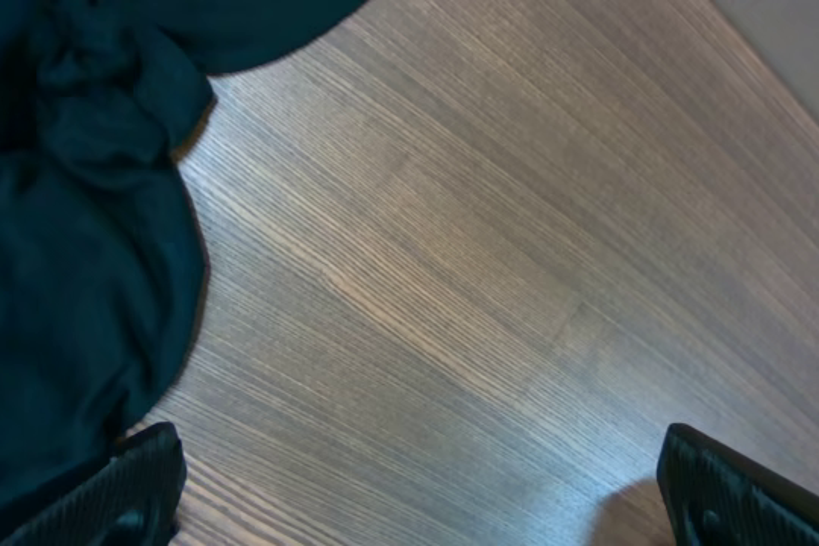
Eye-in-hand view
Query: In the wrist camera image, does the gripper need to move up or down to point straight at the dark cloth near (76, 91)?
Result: up
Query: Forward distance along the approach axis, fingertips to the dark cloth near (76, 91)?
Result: about 18.9 centimetres
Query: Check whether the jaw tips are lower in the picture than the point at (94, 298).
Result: yes
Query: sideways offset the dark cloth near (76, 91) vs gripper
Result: left: 17.5 centimetres
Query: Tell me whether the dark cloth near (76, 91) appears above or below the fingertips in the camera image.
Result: above
